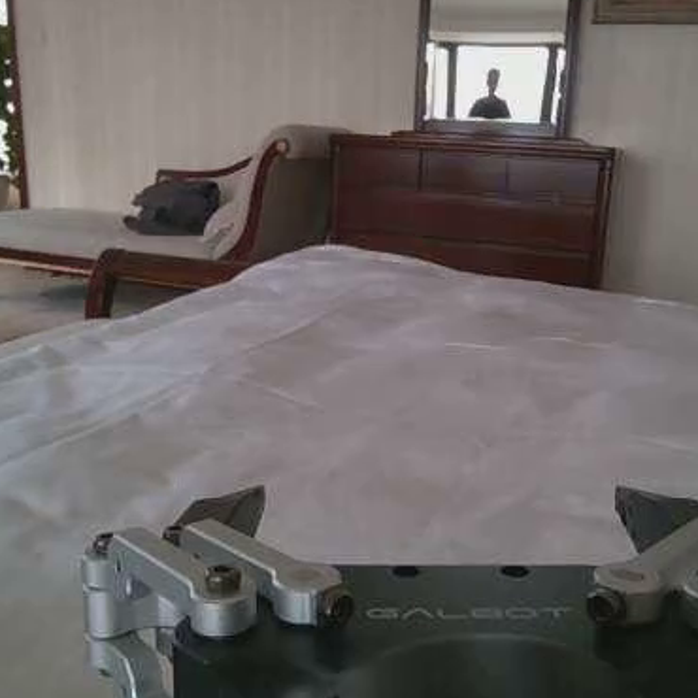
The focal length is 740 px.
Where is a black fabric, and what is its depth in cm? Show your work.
Location: (178, 208)
Opposite edges: (140, 208), (216, 208)
Size in pixels = 216 - 140 = 76 px
Physical size ≈ 34.7 cm
Distance from the camera = focal length × physical size / size in pixels = 740 × 34.7 / 76 = 337.9 cm
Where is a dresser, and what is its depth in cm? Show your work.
Location: (480, 204)
Opposite edges: (334, 182), (606, 217)
Size in pixels = √((606 - 334)² + (217 - 182)²) = 274 px
Physical size ≈ 112.4 cm
Distance from the camera = focal length × physical size / size in pixels = 740 × 112.4 / 274 = 303.6 cm
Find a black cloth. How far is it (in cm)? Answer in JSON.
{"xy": [487, 108], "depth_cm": 329.8}
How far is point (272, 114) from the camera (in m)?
3.670
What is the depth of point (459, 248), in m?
3.018
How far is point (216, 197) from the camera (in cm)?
341.2
